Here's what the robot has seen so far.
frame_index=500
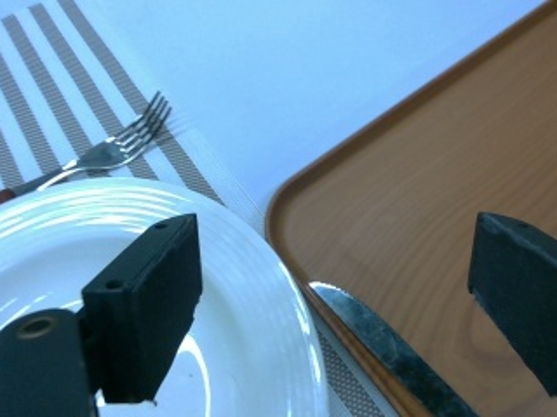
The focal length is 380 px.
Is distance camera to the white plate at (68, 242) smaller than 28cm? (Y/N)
Y
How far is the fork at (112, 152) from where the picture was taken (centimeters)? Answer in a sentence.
From the look of it, the fork at (112, 152) is 25.0cm from the camera.
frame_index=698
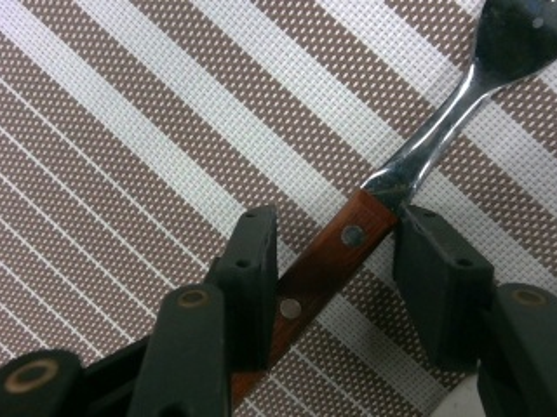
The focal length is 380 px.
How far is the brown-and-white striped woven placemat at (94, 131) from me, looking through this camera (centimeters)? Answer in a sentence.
The camera sees the brown-and-white striped woven placemat at (94, 131) at a depth of 12.5cm.
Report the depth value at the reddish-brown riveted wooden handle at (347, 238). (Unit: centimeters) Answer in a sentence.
The depth of the reddish-brown riveted wooden handle at (347, 238) is 9.1cm.
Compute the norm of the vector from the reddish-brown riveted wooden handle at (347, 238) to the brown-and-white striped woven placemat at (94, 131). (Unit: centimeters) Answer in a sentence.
The brown-and-white striped woven placemat at (94, 131) lies at a distance from the reddish-brown riveted wooden handle at (347, 238) of about 8.9cm.
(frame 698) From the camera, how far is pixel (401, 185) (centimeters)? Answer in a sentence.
The camera is separated from pixel (401, 185) by 9.8cm.
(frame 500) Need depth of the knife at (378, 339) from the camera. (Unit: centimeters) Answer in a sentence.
Along the camera's viewing axis, the knife at (378, 339) is 17.6cm out.
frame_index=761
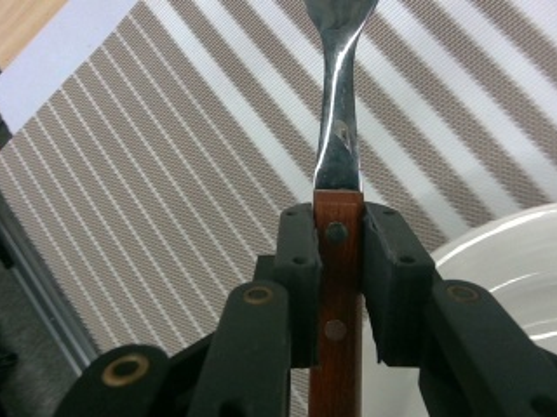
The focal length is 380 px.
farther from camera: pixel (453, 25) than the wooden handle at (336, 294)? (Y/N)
Y
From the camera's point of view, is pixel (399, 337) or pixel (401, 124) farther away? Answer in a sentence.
Of the two, pixel (401, 124) and pixel (399, 337), the farther is pixel (401, 124).
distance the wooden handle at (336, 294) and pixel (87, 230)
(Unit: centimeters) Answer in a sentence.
The distance from the wooden handle at (336, 294) to pixel (87, 230) is 19.7cm.
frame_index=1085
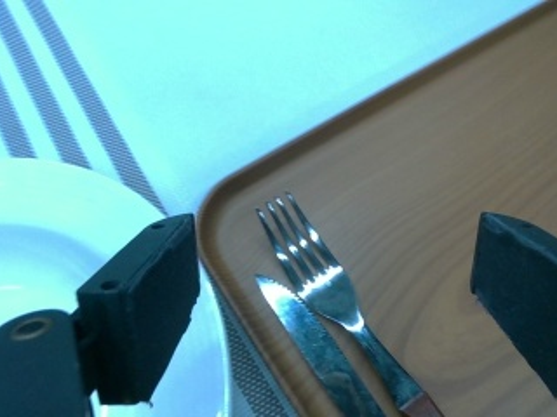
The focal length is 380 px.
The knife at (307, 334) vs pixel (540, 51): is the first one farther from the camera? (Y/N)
N
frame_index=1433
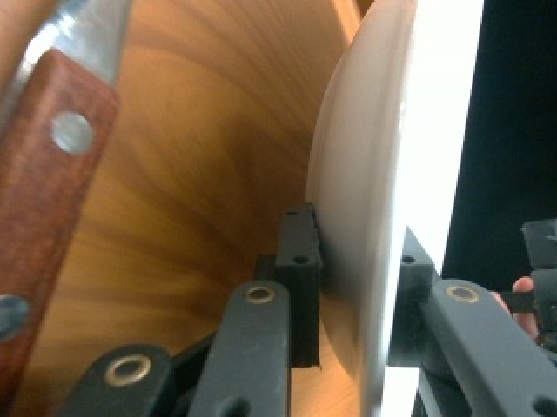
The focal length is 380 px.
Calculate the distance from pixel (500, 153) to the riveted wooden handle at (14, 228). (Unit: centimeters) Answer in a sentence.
distance from pixel (500, 153) to the riveted wooden handle at (14, 228) is roughly 133.8cm
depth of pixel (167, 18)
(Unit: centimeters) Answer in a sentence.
Pixel (167, 18) appears at a camera distance of 8.9cm.
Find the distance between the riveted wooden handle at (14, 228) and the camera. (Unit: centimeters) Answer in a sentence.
The depth of the riveted wooden handle at (14, 228) is 5.6cm.
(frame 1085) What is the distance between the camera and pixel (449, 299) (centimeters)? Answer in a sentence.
Measured from the camera, pixel (449, 299) is 17.5cm away.
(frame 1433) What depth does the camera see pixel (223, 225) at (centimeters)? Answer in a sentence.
The camera sees pixel (223, 225) at a depth of 11.6cm.
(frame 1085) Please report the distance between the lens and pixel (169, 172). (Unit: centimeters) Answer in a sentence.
From the lens, pixel (169, 172) is about 21.5cm away.
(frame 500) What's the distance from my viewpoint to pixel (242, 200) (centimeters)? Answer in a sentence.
Looking through the camera, pixel (242, 200) is about 22.3cm away.
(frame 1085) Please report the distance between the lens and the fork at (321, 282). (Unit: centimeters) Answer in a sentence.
The fork at (321, 282) has a depth from the camera of 18.0cm.
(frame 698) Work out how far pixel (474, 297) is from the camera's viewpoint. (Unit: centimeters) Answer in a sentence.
In camera coordinates, pixel (474, 297) has a depth of 6.5cm.
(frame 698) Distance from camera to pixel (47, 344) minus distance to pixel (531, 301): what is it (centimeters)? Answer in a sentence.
The extra depth of pixel (47, 344) over pixel (531, 301) is 7.9cm.
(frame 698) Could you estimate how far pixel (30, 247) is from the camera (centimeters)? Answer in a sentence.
The image puts pixel (30, 247) at a depth of 13.6cm.
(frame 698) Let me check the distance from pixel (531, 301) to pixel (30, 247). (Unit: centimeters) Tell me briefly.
Straight-line distance, pixel (531, 301) to pixel (30, 247): 14.9cm.
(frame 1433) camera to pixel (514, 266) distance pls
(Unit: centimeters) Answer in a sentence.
Relative to the camera, pixel (514, 266) sits at a depth of 109.5cm.
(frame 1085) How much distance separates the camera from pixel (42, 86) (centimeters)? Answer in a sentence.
The distance between the lens and pixel (42, 86) is 24.7cm.
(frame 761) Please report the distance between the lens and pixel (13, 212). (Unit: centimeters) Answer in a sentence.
The camera sees pixel (13, 212) at a depth of 26.0cm.
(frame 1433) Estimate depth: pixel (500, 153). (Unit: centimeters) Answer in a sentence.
Relative to the camera, pixel (500, 153) sits at a depth of 115.2cm.
